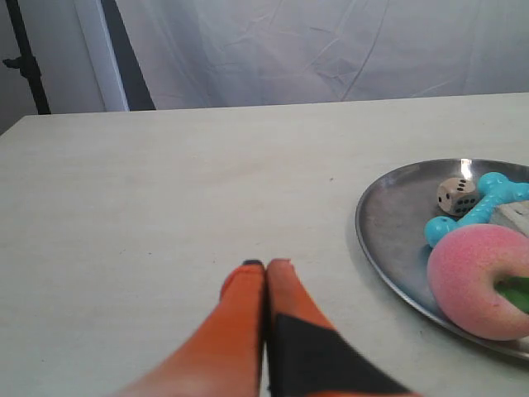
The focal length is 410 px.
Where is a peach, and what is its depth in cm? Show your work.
Location: (476, 256)
Edge pixels: (478, 224), (478, 336)
Size in the image = 336 − 224 = 112 px
True size ≈ 7.2 cm
Depth = focal length × true size ÷ size in the image = 410 × 7.2 ÷ 112 = 26.4 cm
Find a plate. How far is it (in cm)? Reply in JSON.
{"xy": [395, 207], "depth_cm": 42.1}
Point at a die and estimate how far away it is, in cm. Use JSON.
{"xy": [458, 194], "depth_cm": 39.3}
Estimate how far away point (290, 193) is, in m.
0.46
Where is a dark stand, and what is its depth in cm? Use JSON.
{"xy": [26, 62], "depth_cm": 72.9}
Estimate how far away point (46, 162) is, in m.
0.54
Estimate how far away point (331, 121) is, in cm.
61.2
